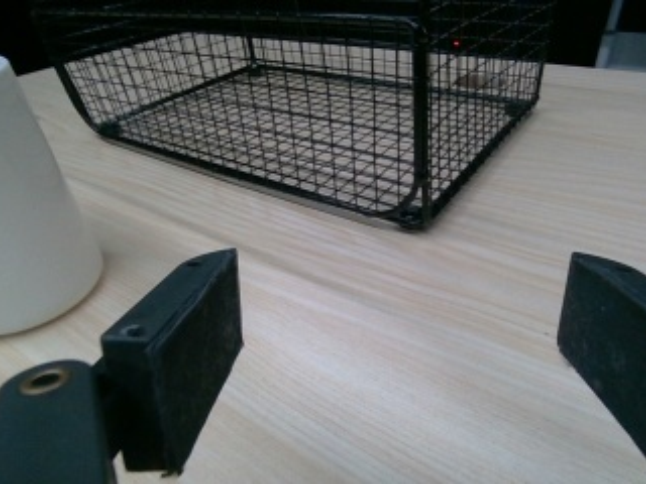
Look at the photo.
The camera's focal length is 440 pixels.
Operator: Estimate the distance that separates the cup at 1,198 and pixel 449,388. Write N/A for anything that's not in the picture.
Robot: My estimate is 18.2 cm.
